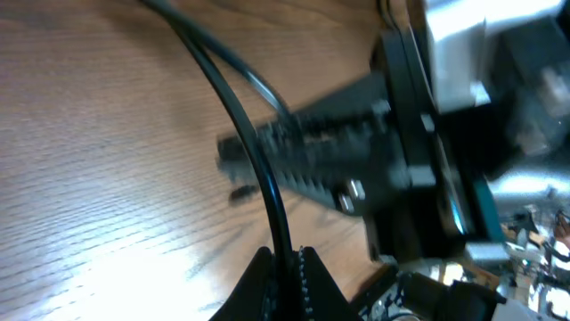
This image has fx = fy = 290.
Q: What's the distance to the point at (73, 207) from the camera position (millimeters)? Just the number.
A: 193
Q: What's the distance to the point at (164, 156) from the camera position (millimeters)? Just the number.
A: 228
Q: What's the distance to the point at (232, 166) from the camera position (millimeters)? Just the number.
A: 141
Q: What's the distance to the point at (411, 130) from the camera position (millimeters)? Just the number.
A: 110
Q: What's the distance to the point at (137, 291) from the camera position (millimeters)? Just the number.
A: 229
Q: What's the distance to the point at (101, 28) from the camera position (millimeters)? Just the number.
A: 189
